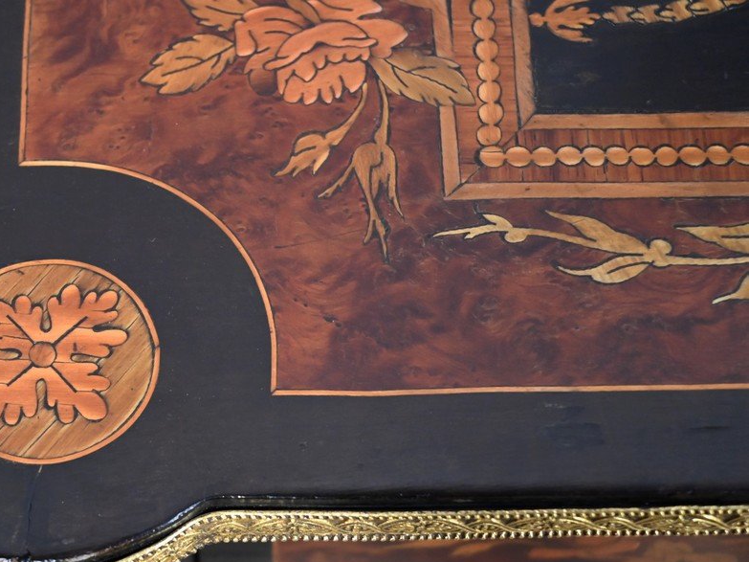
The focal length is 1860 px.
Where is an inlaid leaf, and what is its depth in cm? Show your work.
Position in the image: (422, 78)
Edges: (369, 60), (472, 94)
Span in pixels = sqrt((472 - 369)^2 + (94 - 60)^2) = 108 px
Physical span: about 3.3 cm
Distance = focal length * physical span / span in pixels = 1860 * 3.3 / 108 = 56.8 cm
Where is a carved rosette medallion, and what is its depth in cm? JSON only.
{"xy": [47, 362], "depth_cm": 53.0}
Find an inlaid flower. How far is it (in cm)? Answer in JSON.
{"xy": [46, 357], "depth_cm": 53.1}
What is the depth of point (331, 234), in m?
0.55
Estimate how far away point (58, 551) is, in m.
0.51
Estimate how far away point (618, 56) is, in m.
0.58
